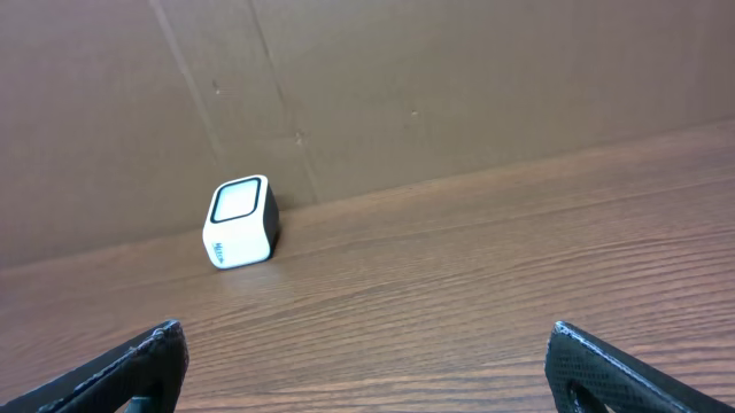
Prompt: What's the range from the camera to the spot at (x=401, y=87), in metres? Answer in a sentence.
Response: Seen from the camera, the spot at (x=401, y=87) lies at a depth of 0.571m.

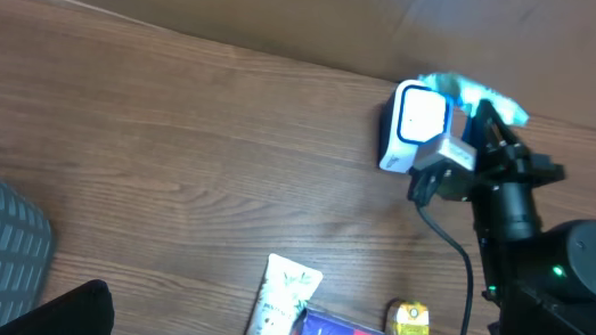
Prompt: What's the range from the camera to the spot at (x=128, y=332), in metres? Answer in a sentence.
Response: Seen from the camera, the spot at (x=128, y=332) lies at a depth of 0.464m.

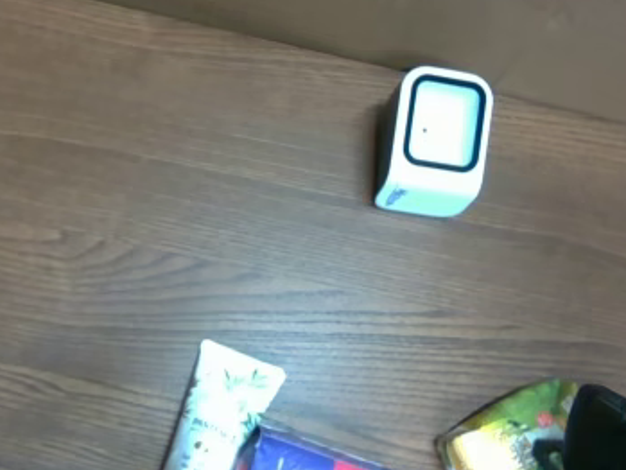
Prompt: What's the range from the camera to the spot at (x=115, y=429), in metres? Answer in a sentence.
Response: Seen from the camera, the spot at (x=115, y=429) lies at a depth of 0.478m.

